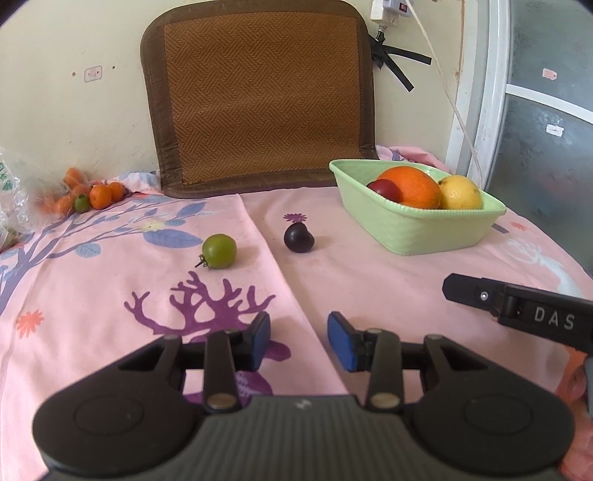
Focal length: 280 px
Looking from the camera, where would a wedge on the green fruit seen at (219, 249) stop it from drifting sideways into the red fruit seen at (384, 187), left or right?
[A] left
[B] right
=> B
A lid slides in horizontally and hides the red fruit seen at (384, 187) only after hiding the green fruit seen at (219, 249). From which side of the image does it enter: right or left?
[A] right
[B] left
=> B
